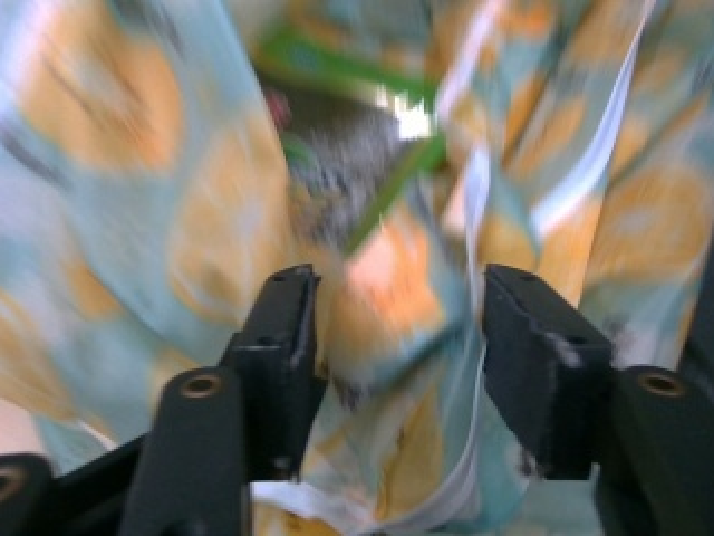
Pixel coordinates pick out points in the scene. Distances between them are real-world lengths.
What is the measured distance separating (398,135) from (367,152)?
0.041ft

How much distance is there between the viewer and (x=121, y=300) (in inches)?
5.56

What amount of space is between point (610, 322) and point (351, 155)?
3.88 inches

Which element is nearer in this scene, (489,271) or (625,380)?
(625,380)

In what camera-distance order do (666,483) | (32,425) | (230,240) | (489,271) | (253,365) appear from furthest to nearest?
1. (32,425)
2. (230,240)
3. (489,271)
4. (253,365)
5. (666,483)

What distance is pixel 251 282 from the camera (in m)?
0.14

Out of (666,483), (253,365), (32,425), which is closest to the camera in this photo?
(666,483)

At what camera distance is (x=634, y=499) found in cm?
6.0

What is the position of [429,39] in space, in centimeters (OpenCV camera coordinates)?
(2.7, -8.4, 17.6)

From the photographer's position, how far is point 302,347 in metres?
0.08

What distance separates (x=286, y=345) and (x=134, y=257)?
0.09m

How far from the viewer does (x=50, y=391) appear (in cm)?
15.0

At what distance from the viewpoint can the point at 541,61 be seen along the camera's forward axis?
0.535 feet

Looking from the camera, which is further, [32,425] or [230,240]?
[32,425]

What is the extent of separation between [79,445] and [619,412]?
0.17 meters

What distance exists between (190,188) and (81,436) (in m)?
0.09

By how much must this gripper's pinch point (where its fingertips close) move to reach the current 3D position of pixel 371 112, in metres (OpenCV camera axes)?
(-0.005, -0.063, 0.061)

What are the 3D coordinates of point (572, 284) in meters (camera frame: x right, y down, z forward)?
(0.054, 0.004, 0.121)

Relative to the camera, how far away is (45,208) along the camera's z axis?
0.14 meters

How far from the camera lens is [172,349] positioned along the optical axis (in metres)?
0.14

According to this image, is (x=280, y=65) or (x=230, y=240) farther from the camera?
(x=280, y=65)

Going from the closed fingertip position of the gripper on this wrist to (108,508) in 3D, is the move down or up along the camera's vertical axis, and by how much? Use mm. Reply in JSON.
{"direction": "down", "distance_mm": 23}

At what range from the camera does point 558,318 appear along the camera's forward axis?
0.08 meters

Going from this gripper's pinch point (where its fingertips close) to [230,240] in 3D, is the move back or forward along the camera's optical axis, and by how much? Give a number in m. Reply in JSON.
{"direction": "forward", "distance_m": 0.026}

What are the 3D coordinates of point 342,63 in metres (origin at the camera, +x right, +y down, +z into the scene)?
(-0.005, -0.076, 0.179)

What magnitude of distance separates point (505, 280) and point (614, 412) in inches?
1.32

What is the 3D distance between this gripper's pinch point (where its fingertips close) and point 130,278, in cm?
8.1
